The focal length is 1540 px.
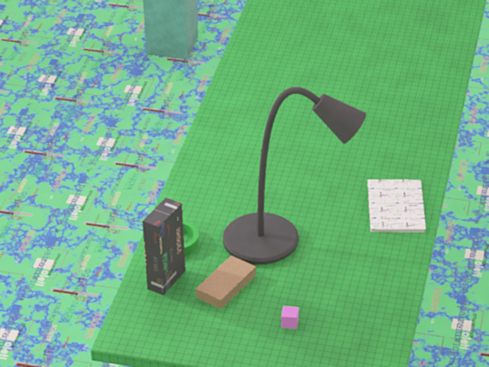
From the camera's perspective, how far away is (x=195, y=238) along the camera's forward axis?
324.7cm

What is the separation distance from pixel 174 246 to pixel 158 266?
2.13 inches

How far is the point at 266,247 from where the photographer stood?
10.595ft

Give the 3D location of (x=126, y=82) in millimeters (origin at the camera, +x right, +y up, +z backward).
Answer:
(-410, 352, -5359)

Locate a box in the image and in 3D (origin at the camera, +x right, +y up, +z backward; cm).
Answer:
[225,282], at (-3.8, -20.1, -313.3)

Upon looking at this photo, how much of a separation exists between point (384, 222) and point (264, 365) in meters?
0.491

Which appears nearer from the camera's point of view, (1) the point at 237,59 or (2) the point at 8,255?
(1) the point at 237,59

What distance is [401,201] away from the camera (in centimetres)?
335.6

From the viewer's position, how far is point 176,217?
10.134 ft

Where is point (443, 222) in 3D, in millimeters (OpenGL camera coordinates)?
(610, -121, -4726)

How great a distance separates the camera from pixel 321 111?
3.001 m

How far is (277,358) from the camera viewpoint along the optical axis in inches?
117.92

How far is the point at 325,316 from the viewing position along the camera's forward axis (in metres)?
3.085

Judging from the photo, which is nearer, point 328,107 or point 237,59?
point 328,107

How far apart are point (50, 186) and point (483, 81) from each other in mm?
1544

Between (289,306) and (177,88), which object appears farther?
(177,88)

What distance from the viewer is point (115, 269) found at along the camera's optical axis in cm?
458.1

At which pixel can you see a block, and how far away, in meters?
(289,317), 3.043 meters

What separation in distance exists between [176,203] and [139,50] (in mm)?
2493
